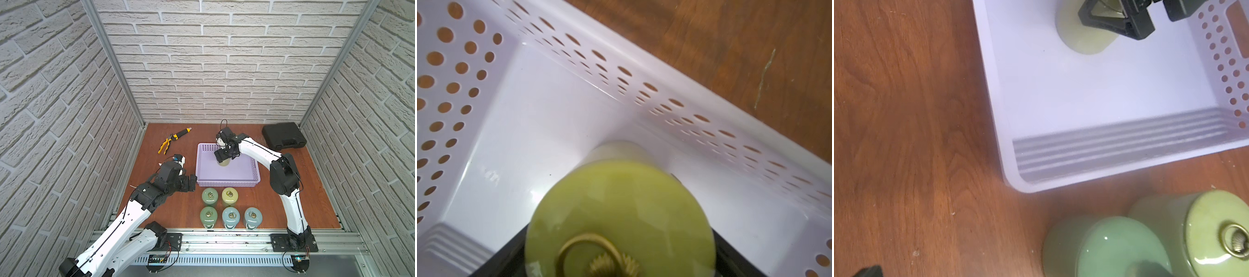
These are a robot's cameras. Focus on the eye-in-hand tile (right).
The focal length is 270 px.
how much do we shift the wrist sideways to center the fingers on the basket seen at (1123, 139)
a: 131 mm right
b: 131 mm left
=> a
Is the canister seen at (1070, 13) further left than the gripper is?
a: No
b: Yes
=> a
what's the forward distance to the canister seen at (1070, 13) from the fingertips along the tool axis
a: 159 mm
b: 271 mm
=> b
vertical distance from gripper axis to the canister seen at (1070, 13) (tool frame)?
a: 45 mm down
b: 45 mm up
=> b
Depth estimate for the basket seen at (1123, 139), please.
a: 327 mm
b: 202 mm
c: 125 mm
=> a
